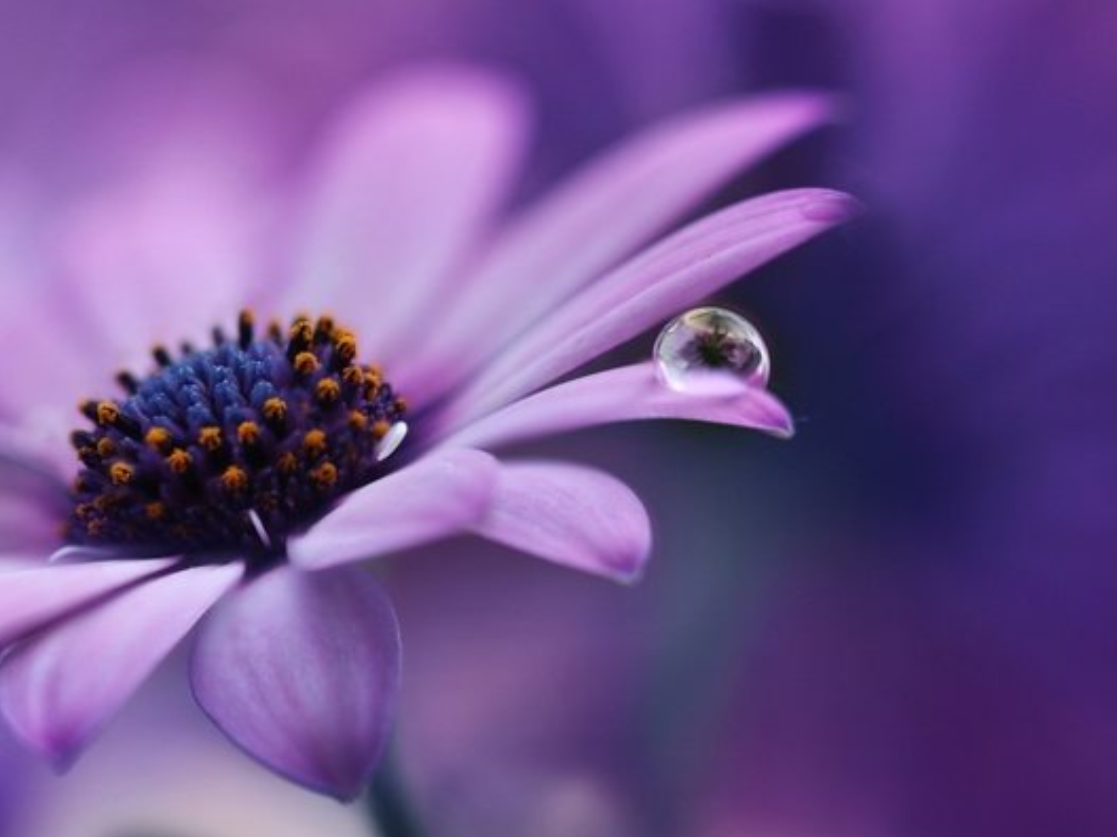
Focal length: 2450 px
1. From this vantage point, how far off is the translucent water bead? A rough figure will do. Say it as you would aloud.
nine centimetres
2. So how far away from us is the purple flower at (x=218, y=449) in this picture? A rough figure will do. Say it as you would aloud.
eleven centimetres
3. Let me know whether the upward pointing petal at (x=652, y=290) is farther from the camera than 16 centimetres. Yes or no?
no
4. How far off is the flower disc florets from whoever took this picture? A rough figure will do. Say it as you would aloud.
eleven centimetres
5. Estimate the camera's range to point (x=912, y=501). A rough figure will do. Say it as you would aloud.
twelve centimetres
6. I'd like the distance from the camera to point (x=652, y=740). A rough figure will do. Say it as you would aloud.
twelve centimetres
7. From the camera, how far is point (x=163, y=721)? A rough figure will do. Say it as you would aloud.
thirteen centimetres
